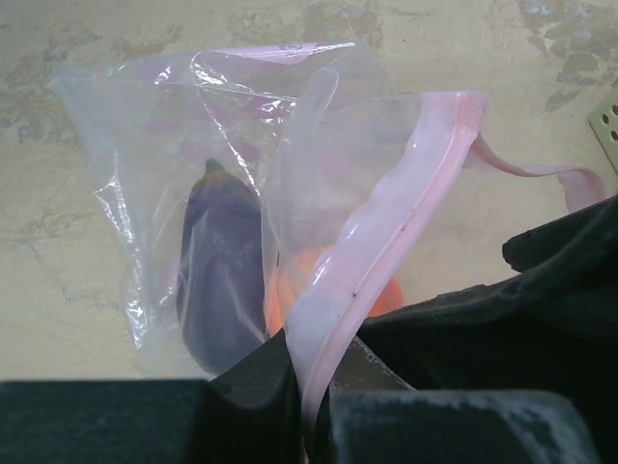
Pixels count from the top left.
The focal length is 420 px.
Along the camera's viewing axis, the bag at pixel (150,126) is 39cm out.
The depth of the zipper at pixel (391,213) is 10cm.
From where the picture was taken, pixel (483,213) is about 33cm away.
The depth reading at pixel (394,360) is 11cm.
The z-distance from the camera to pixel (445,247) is 33cm.
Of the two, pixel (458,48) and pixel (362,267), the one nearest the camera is pixel (362,267).
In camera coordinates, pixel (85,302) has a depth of 37cm.
